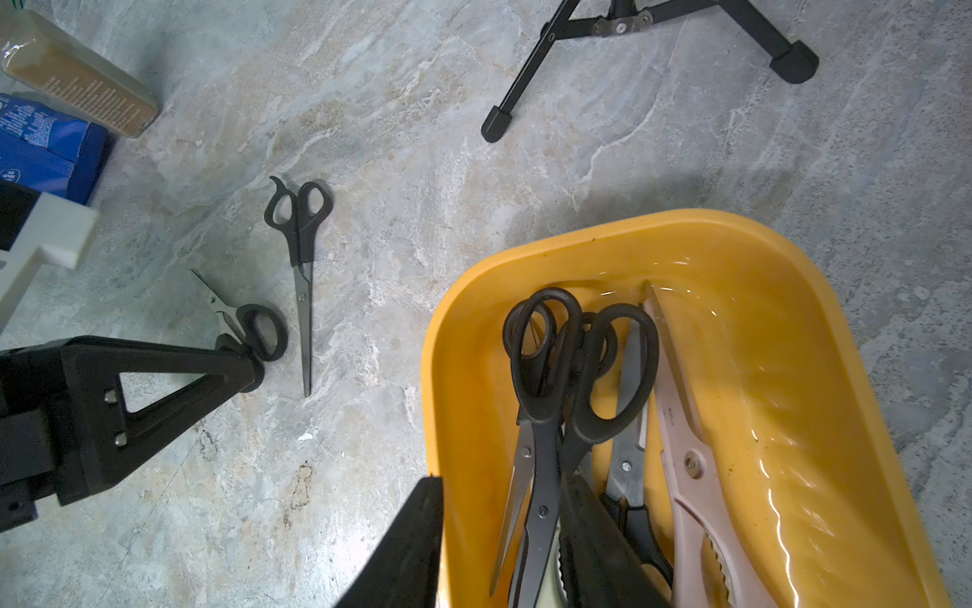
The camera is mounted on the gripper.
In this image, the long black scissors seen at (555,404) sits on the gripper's right.
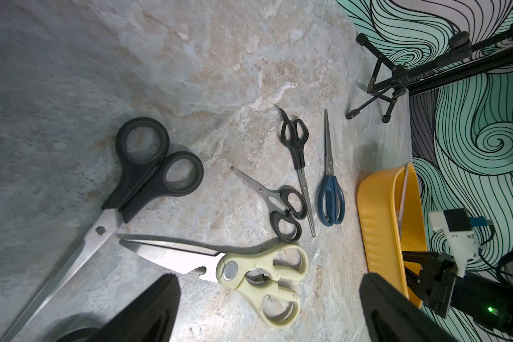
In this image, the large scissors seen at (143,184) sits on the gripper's left.
